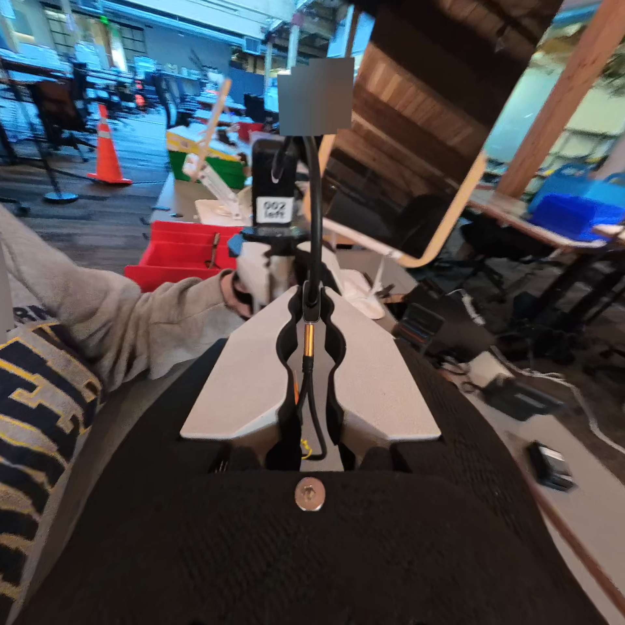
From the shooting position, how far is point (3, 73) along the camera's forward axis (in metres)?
2.40

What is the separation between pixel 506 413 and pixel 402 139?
54.9cm

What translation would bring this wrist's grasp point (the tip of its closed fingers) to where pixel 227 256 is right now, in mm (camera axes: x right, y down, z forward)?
(-219, -130, 521)

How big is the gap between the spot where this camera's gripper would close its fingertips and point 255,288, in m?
0.05

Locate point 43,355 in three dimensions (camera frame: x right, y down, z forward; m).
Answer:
(-0.235, 0.037, 0.229)

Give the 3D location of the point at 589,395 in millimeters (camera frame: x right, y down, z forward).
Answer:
(1700, 512, 1609)

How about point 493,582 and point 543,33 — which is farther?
point 543,33

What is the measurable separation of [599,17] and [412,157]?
2.78 m

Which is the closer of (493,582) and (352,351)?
(493,582)

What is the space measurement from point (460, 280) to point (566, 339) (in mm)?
958

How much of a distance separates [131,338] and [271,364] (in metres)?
0.35

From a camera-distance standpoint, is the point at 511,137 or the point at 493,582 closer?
the point at 493,582

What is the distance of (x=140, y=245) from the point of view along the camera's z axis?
6.737 ft

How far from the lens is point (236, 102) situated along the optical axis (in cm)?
495.1

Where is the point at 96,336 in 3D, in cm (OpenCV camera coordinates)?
(-26.1, 2.9, 31.6)

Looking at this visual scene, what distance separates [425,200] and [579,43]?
2807 millimetres

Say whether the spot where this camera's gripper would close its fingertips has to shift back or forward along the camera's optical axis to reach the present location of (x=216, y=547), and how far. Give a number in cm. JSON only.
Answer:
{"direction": "back", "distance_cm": 11.0}

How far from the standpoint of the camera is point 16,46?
4077 millimetres

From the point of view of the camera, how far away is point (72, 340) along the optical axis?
285 mm

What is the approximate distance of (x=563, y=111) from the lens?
80.20 inches

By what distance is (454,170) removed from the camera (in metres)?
0.47

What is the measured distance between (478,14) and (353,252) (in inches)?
22.57

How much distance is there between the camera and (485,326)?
6.345 feet

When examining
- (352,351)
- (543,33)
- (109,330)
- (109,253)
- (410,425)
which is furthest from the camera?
(109,253)

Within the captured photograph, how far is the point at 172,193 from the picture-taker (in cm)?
90.8

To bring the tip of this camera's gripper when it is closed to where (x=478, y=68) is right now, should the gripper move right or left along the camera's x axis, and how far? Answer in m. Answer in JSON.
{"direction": "right", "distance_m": 0.272}

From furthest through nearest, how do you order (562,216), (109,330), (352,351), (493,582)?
(562,216) > (109,330) > (352,351) > (493,582)
